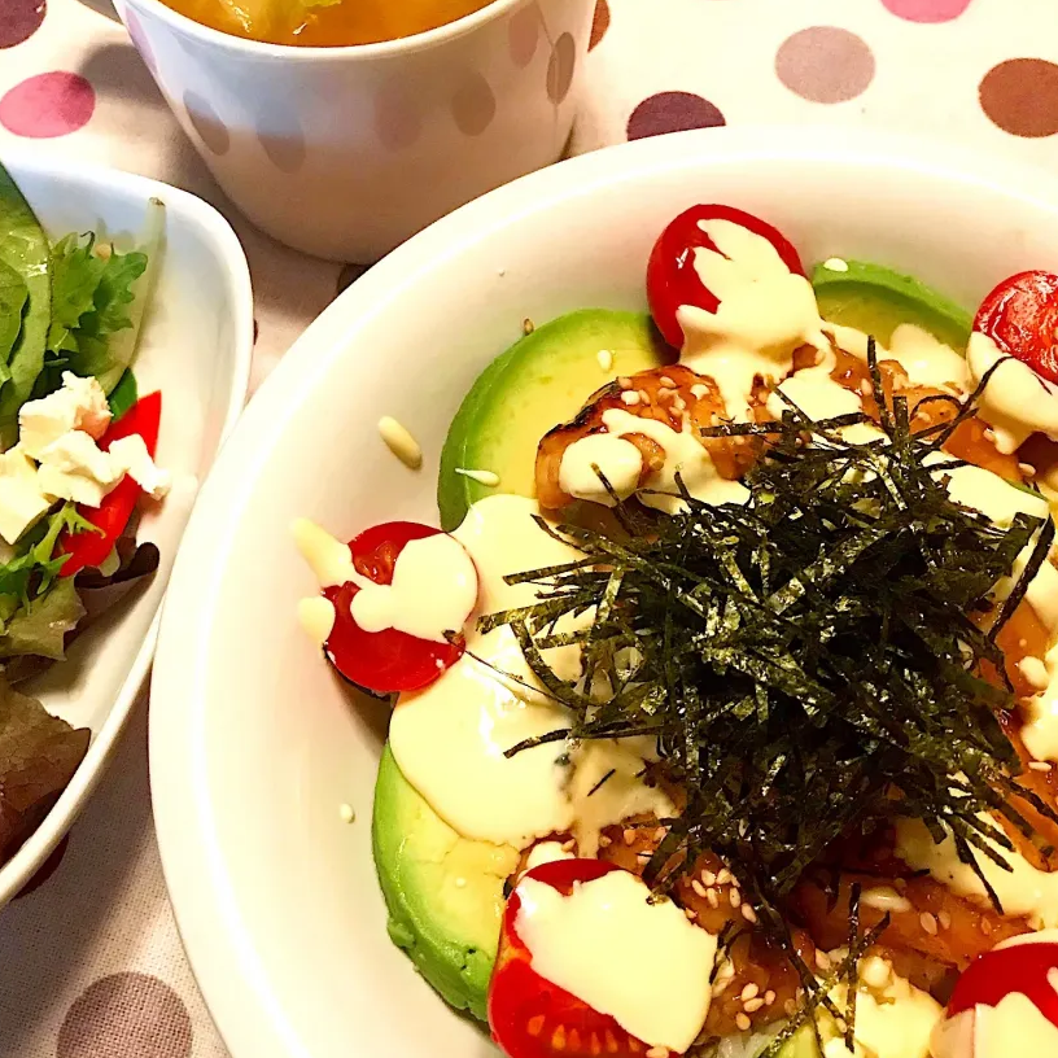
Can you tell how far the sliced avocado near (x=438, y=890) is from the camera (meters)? 0.272 m
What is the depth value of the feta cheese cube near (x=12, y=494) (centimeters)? 33.4 cm
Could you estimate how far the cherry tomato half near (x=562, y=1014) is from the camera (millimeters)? 257 mm
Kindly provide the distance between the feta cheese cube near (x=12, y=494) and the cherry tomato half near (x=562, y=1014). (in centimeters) 13.8 cm
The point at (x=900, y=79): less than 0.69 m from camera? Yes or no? yes
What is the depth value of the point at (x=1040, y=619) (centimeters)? 28.1 cm
